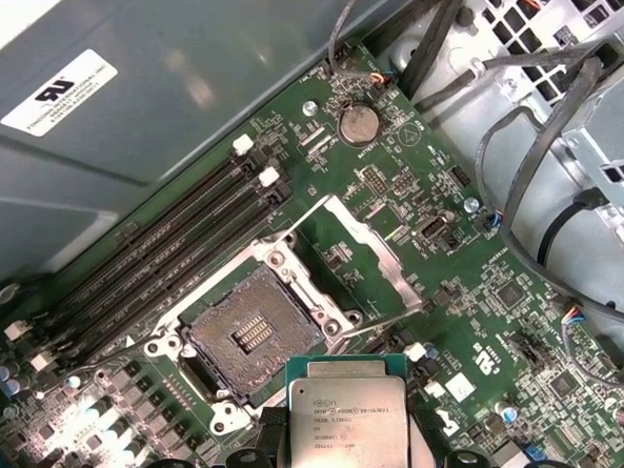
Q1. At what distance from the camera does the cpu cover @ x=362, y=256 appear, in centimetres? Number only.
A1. 22.3

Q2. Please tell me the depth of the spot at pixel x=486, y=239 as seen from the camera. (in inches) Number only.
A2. 8.8

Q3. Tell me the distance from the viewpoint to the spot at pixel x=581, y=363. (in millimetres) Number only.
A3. 223

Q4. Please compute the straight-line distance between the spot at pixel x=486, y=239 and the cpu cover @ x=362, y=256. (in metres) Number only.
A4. 0.068

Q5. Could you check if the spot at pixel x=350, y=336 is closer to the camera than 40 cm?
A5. Yes

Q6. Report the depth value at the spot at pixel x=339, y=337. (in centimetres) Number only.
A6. 21.7

